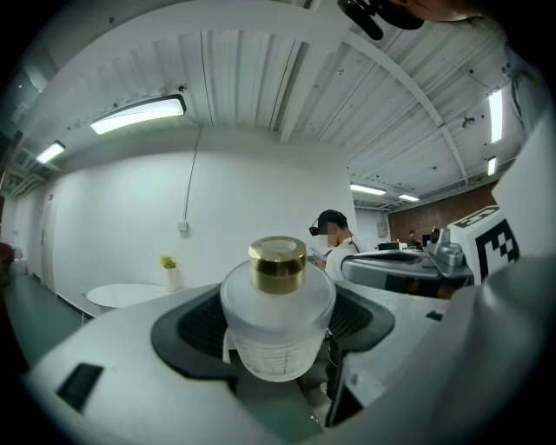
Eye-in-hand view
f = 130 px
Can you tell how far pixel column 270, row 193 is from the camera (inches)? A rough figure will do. ~53 in
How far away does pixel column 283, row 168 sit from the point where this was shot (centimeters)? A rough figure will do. ~145 cm
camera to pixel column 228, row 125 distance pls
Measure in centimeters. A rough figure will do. ~137 cm
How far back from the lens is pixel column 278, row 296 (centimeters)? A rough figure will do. ~8 cm
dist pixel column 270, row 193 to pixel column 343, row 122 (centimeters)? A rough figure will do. ~135 cm
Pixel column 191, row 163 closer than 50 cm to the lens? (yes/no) no
